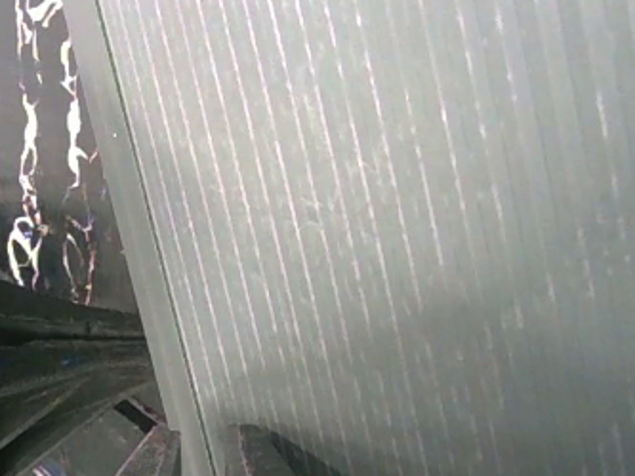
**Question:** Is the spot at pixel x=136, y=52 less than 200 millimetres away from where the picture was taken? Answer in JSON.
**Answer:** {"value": true}

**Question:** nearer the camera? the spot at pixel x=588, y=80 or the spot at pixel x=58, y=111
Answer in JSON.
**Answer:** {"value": "spot at pixel x=588, y=80"}

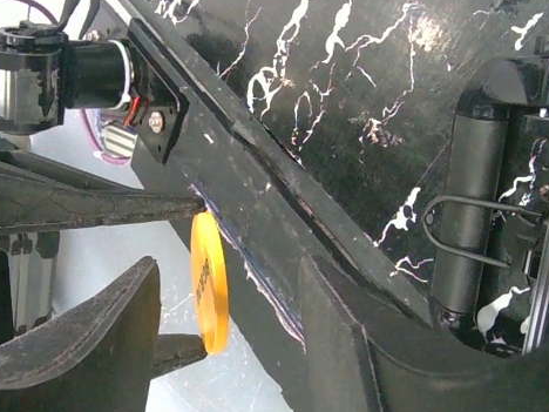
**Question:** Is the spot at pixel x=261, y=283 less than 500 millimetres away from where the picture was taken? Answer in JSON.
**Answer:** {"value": true}

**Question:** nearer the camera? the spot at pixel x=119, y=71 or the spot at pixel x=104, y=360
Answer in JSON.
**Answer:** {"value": "spot at pixel x=104, y=360"}

